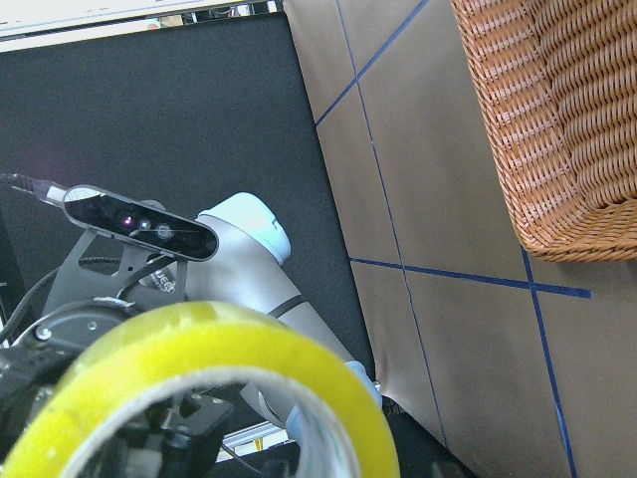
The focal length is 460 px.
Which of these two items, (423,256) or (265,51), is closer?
(423,256)

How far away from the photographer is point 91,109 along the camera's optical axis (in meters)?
1.239

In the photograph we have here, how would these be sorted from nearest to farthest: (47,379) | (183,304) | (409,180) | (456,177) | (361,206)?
(183,304) < (47,379) < (456,177) < (409,180) < (361,206)

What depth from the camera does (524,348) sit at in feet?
2.035

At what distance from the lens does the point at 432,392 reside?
3.238ft

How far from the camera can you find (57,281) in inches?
11.25

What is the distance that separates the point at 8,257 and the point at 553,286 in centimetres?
127.0

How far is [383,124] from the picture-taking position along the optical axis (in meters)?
0.873

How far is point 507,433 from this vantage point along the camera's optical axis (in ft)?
2.378

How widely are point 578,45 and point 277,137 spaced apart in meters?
0.995

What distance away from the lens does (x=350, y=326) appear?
1.382 m

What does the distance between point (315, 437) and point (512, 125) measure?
0.386 meters

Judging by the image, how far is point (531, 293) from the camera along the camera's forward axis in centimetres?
57.4

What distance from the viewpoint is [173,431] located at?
0.218 meters

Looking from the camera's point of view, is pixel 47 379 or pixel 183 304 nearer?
pixel 183 304

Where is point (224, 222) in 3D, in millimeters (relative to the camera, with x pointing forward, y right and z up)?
(415, -86, 14)

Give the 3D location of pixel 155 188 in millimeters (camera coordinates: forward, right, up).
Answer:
(1276, -454, 135)

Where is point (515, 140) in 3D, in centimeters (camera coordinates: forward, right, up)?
(45.6, 19.3, 9.6)

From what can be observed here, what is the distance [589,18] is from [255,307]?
37.6 centimetres

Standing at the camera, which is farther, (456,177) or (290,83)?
(290,83)

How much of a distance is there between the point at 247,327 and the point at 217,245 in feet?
0.534

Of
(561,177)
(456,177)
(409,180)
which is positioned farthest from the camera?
(409,180)

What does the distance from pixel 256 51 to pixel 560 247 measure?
1117mm
